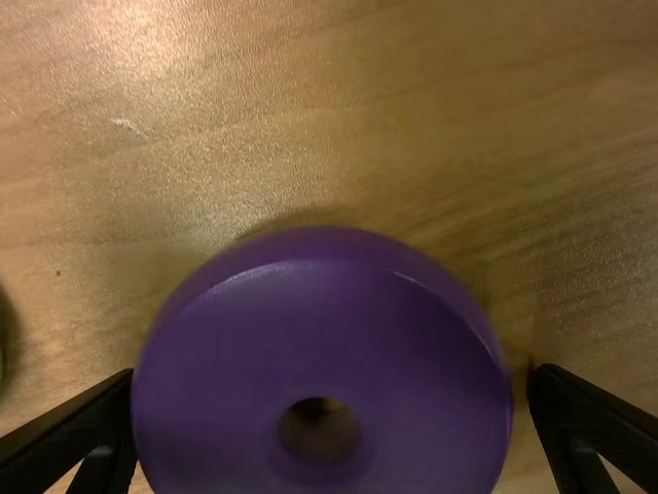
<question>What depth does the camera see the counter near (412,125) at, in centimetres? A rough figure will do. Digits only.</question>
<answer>8</answer>
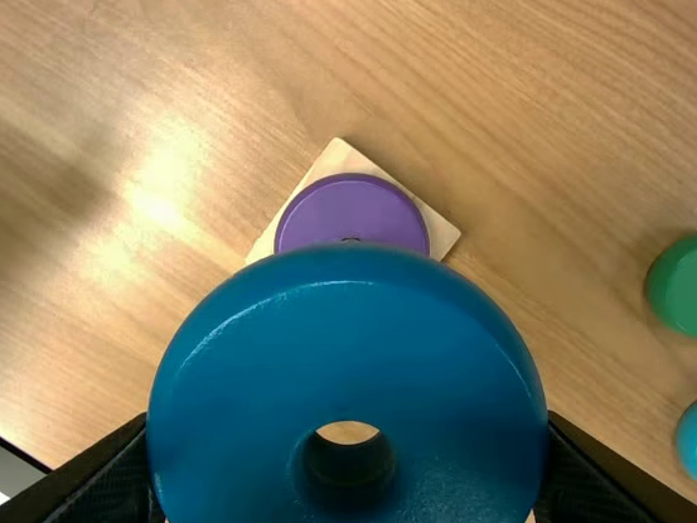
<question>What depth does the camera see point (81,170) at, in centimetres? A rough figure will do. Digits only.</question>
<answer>27</answer>
